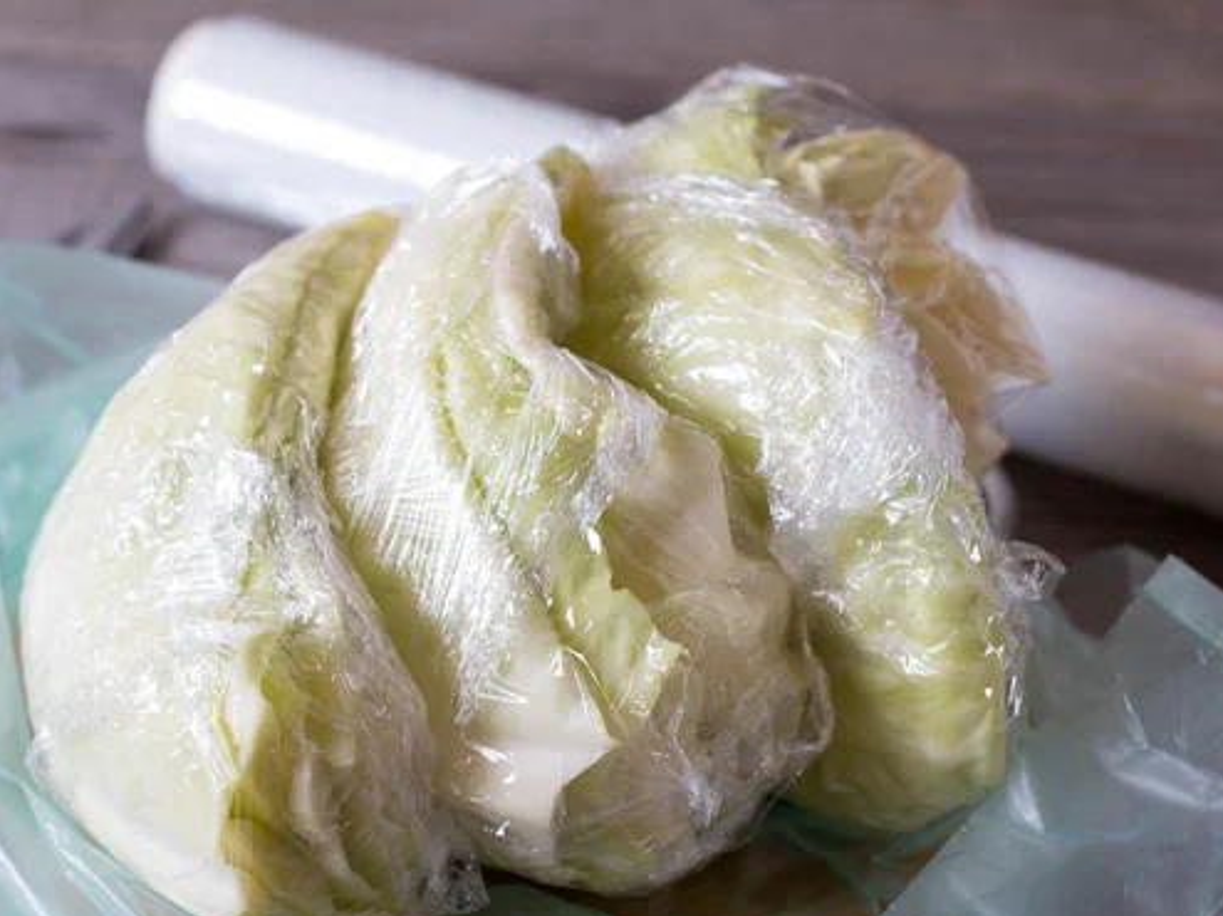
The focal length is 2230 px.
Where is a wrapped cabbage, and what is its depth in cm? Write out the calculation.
Position in the image: (558, 560)
Edge pixels: (419, 214), (682, 872)
Apparent size = √((682 - 419)² + (872 - 214)²) = 709 px
True size ≈ 15.0 cm
Distance from the camera = focal length × true size / apparent size = 2230 × 15.0 / 709 = 47.2 cm
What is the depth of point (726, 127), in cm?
55.8
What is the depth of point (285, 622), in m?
0.458
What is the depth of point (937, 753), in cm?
49.1
